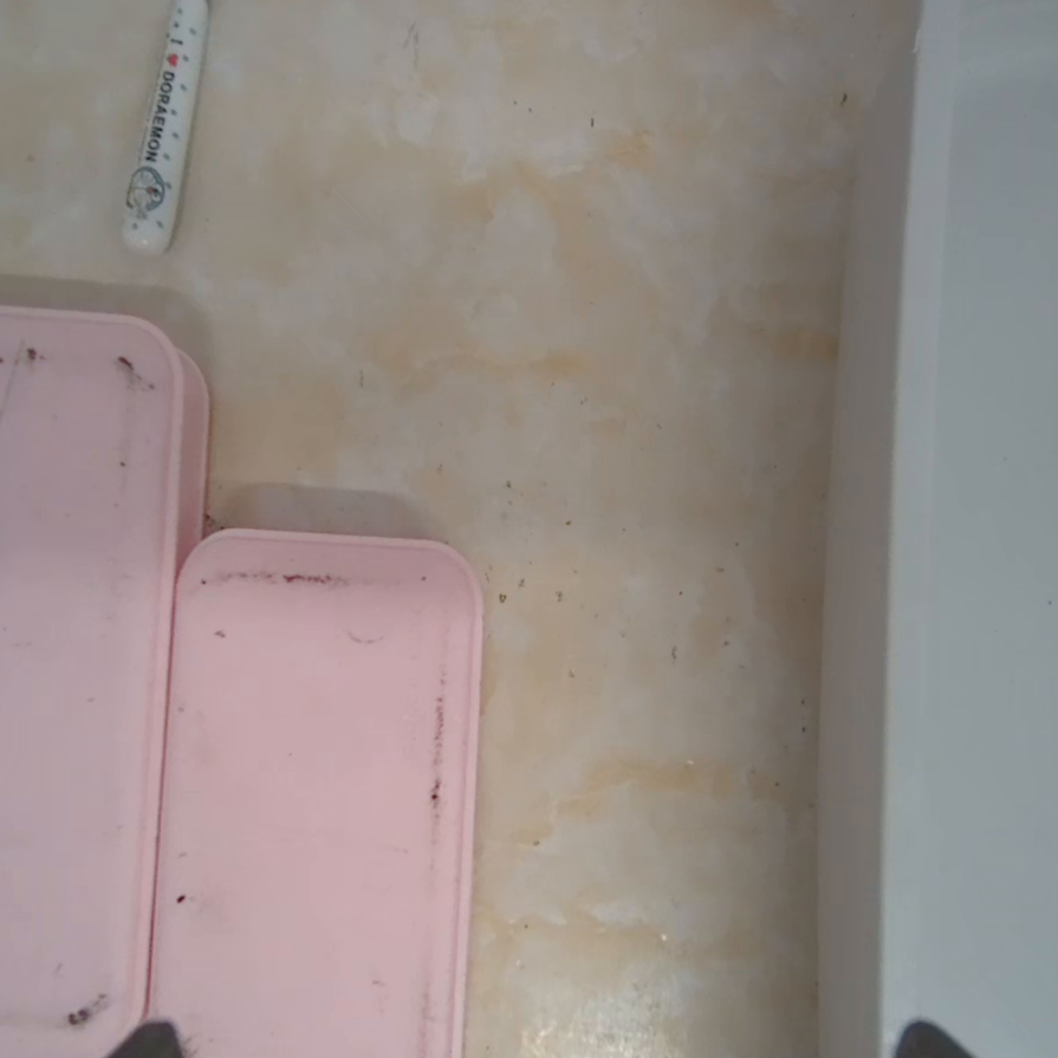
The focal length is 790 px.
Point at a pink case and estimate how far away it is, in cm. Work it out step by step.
Location: (323, 888)
Edge pixels: (156, 893), (469, 911)
Apparent size = √((469 − 156)² + (911 − 893)²) = 314 px
Real size ≈ 9.0 cm
Distance = focal length × real size / apparent size = 790 × 9.0 / 314 = 22.6 cm
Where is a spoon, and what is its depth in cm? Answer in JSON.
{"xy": [169, 108], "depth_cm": 25.4}
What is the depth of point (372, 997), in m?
0.23
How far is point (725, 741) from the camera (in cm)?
26.0
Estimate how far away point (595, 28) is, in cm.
26.7
